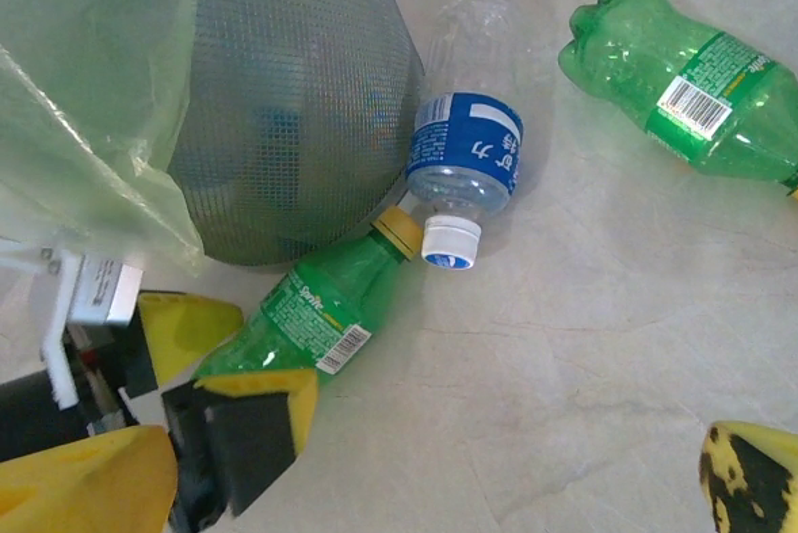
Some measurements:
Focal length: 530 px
> What lateral correction lines the TCP up with the green plastic bottle near (x=327, y=307)? Measure in cm. Use a full sentence.
The horizontal offset in the image from the tool tip to the green plastic bottle near (x=327, y=307) is 5.6 centimeters to the left.
> Compute the distance along the gripper's forward axis from the finger tips to the green plastic bottle near (x=327, y=307). Measure in cm. Use a full sentence.
In the pointing direction, the distance still to close between the jaws and the green plastic bottle near (x=327, y=307) is 17.6 centimeters.
